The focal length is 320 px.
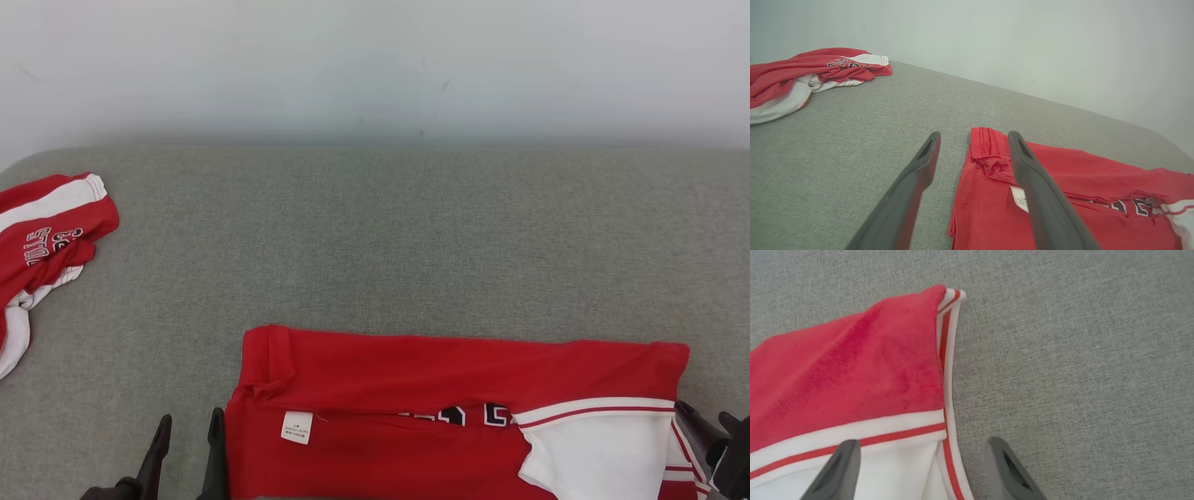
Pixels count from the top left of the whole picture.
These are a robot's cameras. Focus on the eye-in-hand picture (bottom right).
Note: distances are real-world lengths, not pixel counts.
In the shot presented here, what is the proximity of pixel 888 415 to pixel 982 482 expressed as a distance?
0.183ft

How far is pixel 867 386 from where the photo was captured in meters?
0.146

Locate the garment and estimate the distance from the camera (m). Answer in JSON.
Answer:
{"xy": [812, 390], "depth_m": 0.149}

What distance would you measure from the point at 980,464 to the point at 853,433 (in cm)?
6.4

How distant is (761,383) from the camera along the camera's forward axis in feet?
0.512

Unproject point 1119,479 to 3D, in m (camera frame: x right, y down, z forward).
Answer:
(0.066, 0.047, 0.143)

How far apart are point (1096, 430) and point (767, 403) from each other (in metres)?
0.162

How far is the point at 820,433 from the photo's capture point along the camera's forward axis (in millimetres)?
143

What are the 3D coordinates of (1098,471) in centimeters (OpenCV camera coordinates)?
(5.8, 4.4, 14.5)

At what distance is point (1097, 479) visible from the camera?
144 mm

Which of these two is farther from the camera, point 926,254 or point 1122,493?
point 926,254

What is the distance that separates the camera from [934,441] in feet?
0.470

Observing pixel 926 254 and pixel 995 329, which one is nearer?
pixel 995 329

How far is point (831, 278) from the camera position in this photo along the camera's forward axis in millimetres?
202

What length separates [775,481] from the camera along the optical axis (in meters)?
0.140

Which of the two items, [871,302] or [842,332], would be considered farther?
[871,302]

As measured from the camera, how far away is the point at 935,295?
0.482 feet
